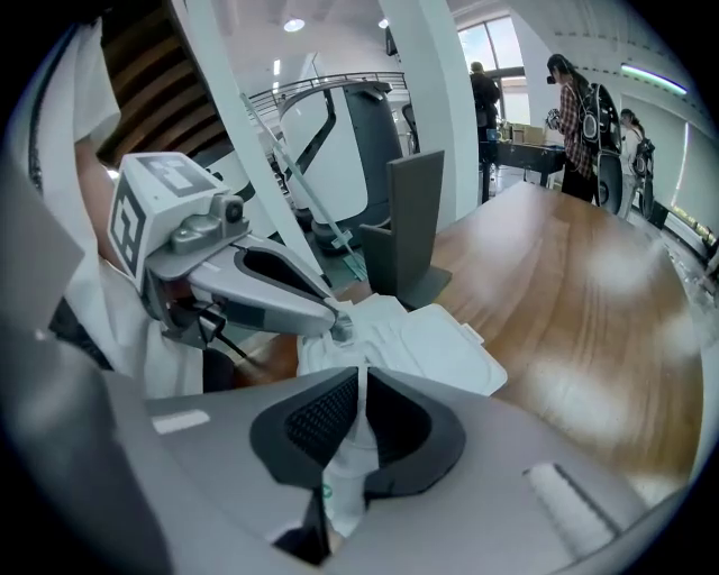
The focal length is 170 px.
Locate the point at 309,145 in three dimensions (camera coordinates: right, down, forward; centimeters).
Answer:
(-29.0, -77.1, 75.4)

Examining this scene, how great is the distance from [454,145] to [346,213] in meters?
0.702

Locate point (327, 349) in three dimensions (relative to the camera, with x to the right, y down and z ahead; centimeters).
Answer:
(-2.6, 4.8, 12.0)

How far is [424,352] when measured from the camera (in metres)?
0.116

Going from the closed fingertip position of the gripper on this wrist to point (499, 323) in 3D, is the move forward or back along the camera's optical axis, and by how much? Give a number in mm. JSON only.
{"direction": "forward", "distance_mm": 48}

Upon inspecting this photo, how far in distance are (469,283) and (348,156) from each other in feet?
3.202

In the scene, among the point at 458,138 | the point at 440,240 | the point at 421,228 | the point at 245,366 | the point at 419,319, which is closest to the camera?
the point at 419,319

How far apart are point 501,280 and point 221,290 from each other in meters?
0.293

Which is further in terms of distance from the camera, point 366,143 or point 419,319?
point 366,143

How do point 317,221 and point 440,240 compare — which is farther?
point 317,221

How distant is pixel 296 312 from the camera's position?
0.104 meters

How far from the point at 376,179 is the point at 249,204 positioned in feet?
3.153

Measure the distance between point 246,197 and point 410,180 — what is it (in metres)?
1.429

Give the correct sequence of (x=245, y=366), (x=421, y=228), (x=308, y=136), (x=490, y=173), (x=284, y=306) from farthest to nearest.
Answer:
(x=490, y=173), (x=308, y=136), (x=245, y=366), (x=421, y=228), (x=284, y=306)

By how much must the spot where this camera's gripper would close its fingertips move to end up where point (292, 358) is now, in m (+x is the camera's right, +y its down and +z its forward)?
(-0.080, 0.039, 0.087)

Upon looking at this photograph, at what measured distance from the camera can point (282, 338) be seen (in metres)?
0.219

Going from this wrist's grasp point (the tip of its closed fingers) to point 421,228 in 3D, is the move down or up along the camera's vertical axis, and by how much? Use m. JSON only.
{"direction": "up", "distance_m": 0.112}

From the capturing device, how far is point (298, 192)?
1517 millimetres

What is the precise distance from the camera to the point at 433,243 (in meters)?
0.205

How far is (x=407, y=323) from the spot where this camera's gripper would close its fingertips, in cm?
5.6

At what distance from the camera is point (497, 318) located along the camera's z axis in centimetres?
16.0

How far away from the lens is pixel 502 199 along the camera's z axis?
363 mm

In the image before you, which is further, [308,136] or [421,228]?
[308,136]

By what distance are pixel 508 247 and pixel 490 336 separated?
18.2 centimetres

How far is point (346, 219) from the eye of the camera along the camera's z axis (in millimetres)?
1045

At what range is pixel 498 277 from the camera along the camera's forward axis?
19.7 centimetres

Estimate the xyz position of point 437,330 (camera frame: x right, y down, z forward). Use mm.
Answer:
(60, 36, 127)
